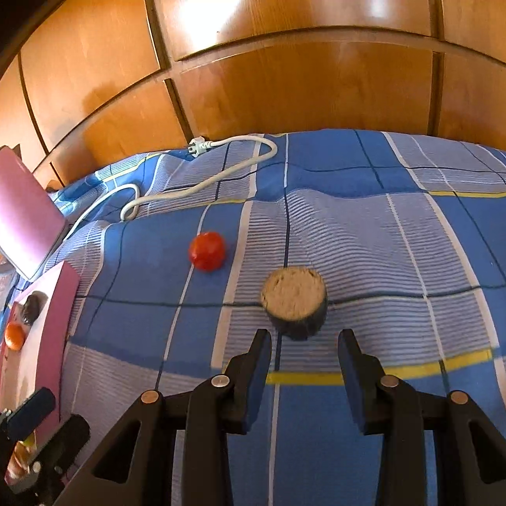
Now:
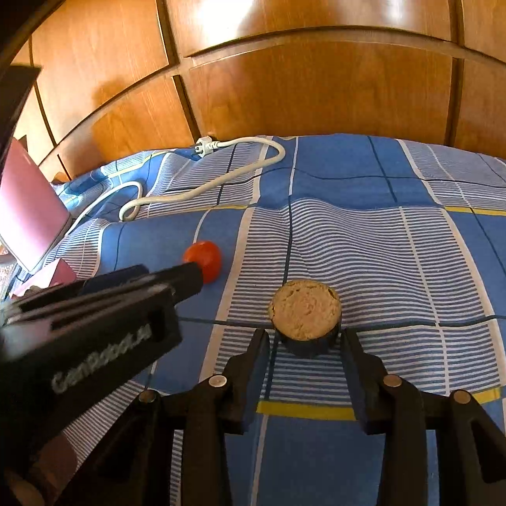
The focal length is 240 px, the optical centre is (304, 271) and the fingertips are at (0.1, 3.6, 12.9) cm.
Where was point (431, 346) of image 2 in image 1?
[420, 316]
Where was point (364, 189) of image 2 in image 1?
[353, 179]
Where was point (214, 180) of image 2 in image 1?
[212, 178]
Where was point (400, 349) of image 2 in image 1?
[392, 318]
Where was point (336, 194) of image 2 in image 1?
[328, 184]
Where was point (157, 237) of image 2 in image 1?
[160, 233]
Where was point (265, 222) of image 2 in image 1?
[263, 213]
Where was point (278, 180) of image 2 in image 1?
[272, 174]
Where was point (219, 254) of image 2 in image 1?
[223, 244]
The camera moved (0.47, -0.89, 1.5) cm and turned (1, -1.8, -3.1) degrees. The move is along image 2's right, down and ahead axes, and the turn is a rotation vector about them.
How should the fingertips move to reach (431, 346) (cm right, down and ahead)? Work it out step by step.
Same point in image 1: (420, 316)
Lens distortion: too large to triangulate
Estimated depth ≈ 11.2 cm
Right of the camera ≈ 6.9 cm
Down from the camera ≈ 4.0 cm
From the fingertips = (right, down, depth) − fingertips = (6.9, 4.0, 11.2) − (0.1, 3.6, 12.9) = (6.8, 0.4, -1.7) cm
Between the fingers? no
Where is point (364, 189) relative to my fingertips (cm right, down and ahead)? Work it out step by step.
Same point in image 1: (353, 179)
Lens distortion: small
Corrected for the turn = (353, 179) rotated by (-1, 1.8, 3.1) degrees = (365, 186)
Disparity in y = 186 − 189 = -3 px, too small to triangulate
Estimated depth ≈ 20.2 cm
Right of the camera ≈ 5.5 cm
Down from the camera ≈ -7.4 cm
From the fingertips = (right, down, depth) − fingertips = (5.5, -7.4, 20.2) − (0.1, 3.6, 12.9) = (5.4, -11.0, 7.3) cm
Between the fingers? no
